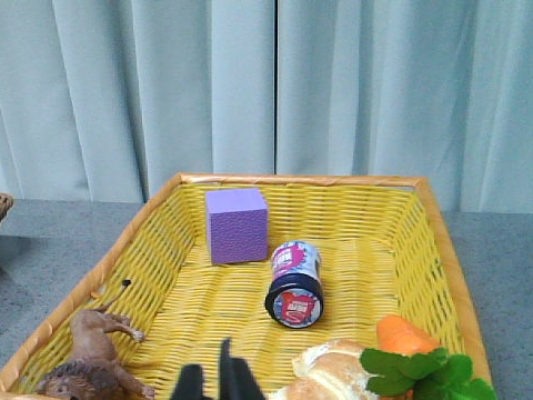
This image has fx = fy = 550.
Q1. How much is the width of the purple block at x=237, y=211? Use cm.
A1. 6.2 cm

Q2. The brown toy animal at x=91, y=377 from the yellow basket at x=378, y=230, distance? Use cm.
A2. 38.1 cm

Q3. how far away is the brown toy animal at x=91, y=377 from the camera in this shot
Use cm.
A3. 35.6 cm

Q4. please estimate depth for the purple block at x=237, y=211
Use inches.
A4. 21.6 in

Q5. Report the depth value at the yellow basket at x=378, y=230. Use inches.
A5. 23.9 in

